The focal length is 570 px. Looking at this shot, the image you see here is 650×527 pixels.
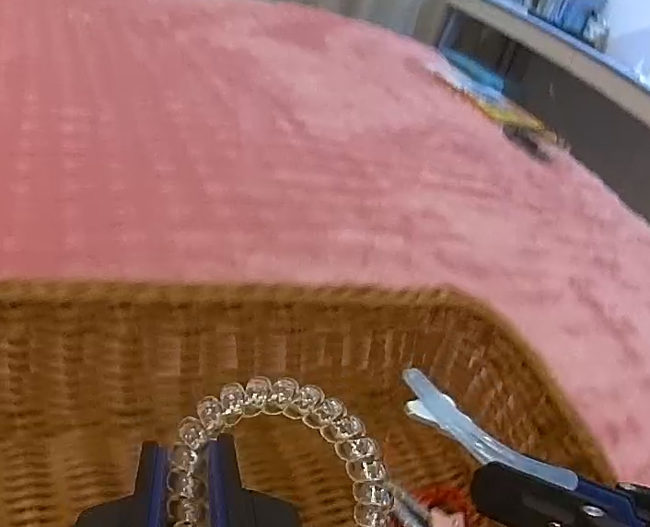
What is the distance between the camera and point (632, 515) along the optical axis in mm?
149

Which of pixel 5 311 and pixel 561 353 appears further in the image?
pixel 561 353

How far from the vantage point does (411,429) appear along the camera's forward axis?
10.60 inches

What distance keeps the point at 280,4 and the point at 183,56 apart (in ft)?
2.039

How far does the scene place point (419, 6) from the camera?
2.029 meters

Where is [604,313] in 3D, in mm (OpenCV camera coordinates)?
(260, 38, 476)

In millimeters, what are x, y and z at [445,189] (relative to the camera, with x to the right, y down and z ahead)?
(122, -75, 557)

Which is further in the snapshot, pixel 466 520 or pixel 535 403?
pixel 535 403

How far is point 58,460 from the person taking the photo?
19.1 centimetres

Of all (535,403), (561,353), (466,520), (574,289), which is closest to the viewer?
(466,520)

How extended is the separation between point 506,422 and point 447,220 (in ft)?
0.877

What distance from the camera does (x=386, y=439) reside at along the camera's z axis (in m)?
0.259

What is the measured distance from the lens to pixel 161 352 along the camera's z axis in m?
0.217

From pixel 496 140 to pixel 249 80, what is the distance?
0.378 meters

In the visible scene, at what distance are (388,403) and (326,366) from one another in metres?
0.043

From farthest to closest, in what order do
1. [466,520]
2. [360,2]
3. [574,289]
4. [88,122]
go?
[360,2], [574,289], [88,122], [466,520]

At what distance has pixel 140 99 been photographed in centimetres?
51.0

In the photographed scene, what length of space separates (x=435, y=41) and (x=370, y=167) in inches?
71.76

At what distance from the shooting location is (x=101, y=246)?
0.311 metres

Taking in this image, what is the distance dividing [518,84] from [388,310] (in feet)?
7.106

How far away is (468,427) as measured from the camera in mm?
195

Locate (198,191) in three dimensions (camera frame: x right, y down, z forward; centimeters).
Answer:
(-8.9, -5.2, 39.7)

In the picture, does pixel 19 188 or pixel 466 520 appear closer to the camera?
pixel 466 520
